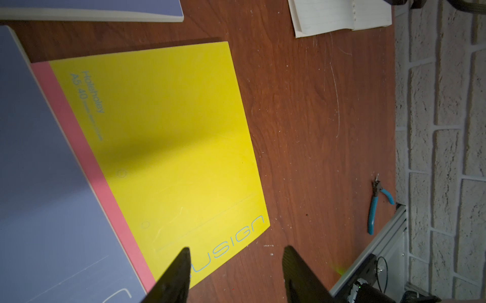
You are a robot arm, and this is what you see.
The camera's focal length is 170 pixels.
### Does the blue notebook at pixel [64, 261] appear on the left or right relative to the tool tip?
left

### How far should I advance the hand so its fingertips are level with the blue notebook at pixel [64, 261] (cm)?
1.7

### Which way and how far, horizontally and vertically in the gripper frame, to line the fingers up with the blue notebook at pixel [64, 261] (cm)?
13.2 left, then 3.7 down

